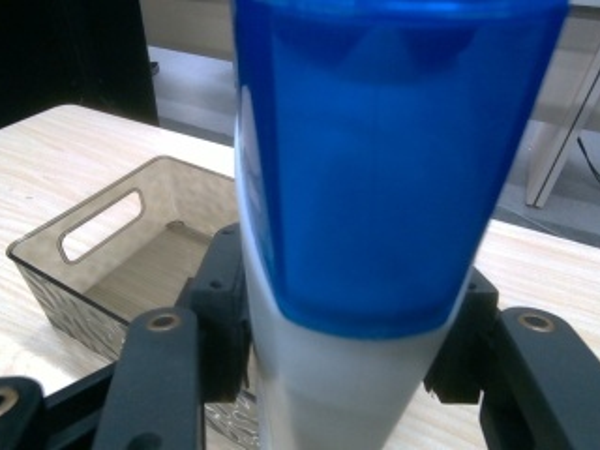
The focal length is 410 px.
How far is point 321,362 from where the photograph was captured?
0.210 feet

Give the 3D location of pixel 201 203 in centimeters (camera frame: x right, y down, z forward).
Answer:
(-9.3, -2.0, 38.2)

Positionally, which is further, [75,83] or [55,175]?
[75,83]

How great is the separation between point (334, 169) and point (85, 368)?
0.308 metres

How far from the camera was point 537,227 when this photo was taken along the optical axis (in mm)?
1436

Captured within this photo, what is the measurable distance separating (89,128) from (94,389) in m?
0.603

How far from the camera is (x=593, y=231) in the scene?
4.688 ft

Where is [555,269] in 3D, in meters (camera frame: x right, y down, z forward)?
(0.236, 0.041, 0.383)

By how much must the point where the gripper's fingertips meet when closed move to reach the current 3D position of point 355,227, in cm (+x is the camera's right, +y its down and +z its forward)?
(0.2, -0.6, -6.3)

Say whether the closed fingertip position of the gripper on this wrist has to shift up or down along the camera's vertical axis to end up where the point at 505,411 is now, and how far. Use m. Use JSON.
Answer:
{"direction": "down", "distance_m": 0.025}

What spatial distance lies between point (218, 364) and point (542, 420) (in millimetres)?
51

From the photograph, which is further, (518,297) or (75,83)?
(75,83)

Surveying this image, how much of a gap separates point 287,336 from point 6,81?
1.428 metres

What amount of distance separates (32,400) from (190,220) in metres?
0.359

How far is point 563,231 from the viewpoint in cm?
142.2

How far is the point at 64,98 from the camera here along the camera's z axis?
133.4 cm

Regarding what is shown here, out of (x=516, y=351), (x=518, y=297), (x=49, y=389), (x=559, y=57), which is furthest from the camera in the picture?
(x=559, y=57)

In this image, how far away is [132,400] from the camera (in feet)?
0.165

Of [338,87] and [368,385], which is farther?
[368,385]

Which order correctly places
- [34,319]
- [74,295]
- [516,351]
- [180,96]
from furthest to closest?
[180,96]
[34,319]
[74,295]
[516,351]

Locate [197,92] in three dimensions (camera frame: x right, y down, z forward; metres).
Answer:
(-0.573, -0.740, 2.256)

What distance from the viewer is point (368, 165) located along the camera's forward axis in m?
0.045

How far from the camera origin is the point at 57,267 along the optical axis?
306 mm

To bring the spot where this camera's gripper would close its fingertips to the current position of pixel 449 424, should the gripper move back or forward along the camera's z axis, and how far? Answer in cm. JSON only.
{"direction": "forward", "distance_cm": 15.3}

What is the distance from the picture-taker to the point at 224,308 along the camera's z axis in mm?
72

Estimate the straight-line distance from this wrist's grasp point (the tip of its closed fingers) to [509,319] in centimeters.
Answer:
5.3

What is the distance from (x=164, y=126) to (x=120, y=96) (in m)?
0.506
